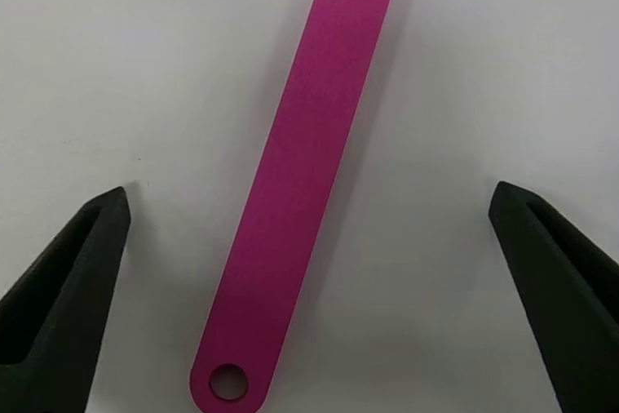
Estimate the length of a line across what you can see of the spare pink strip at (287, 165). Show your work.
True size ≈ 1.8 cm
Edges: (261, 157), (334, 181)
Size in the image = sqrt((334 - 261)^2 + (181 - 157)^2) = 77 px
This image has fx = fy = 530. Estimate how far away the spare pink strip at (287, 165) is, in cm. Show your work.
Distance from the camera = focal length * true size / size in the image = 530 * 1.8 / 77 = 12.4 cm
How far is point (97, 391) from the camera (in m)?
0.126
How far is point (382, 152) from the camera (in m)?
0.132
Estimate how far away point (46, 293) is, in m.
0.098
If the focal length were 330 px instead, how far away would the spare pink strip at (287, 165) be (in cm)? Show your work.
Distance from the camera = focal length * true size / size in the image = 330 * 1.8 / 77 = 7.7 cm
